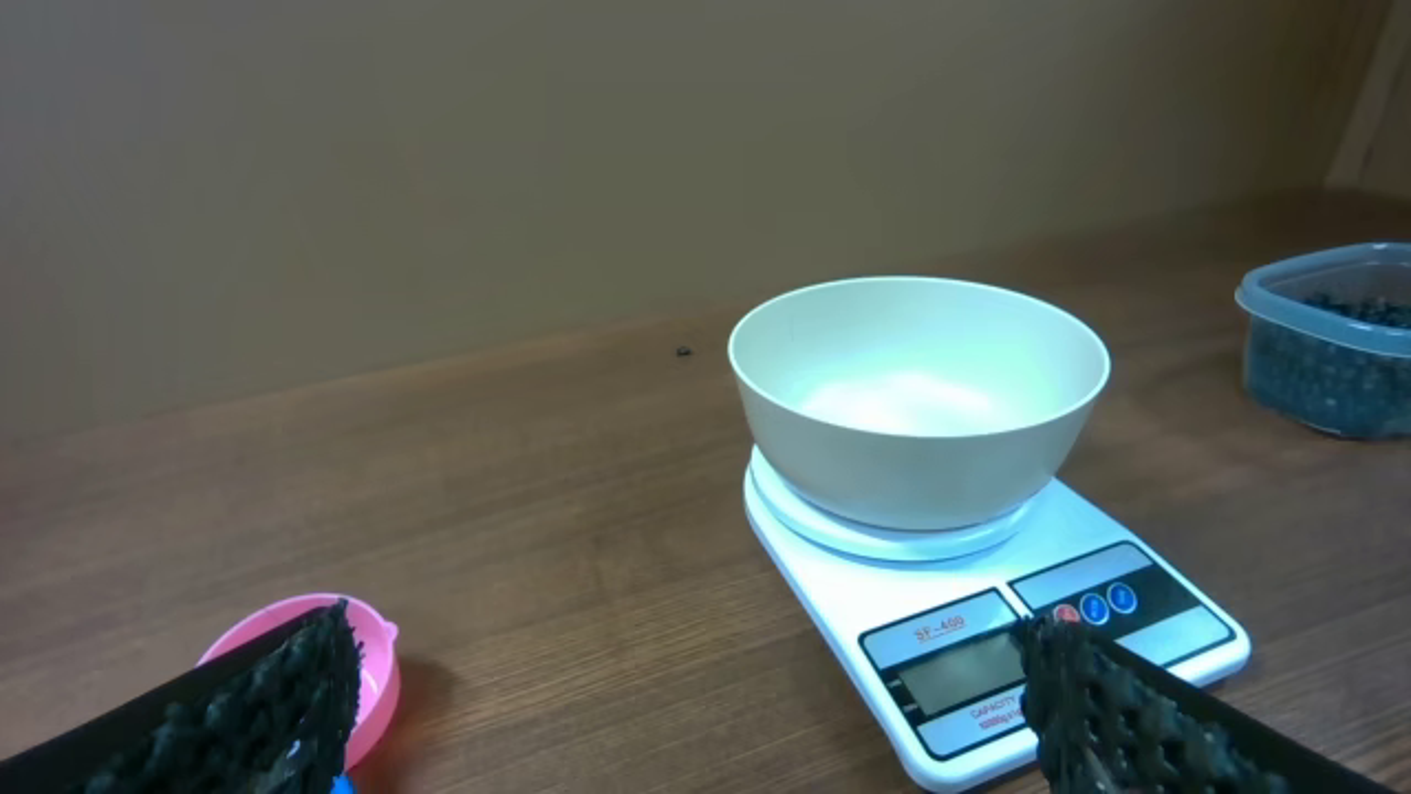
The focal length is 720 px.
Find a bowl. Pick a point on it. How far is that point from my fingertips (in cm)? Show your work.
Where the fingertips would meet: at (700, 652), depth ≈ 9.5 cm
Bowl: at (922, 382), depth ≈ 40.3 cm
Forward = object depth - fingertip depth = 40.3 - 9.5 = 30.8 cm
Right of the fingertips ≈ 12.2 cm
Down from the fingertips ≈ -4.3 cm
Total distance = √(forward² + right² + down²) = √(30.8² + 12.2² + (-4.3)²) = 33.4 cm
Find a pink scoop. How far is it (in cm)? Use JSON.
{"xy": [375, 631], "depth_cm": 29.1}
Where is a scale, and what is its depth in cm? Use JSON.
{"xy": [913, 596], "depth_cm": 30.1}
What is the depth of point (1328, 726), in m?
0.264
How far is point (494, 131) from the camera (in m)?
0.540
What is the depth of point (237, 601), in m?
0.363
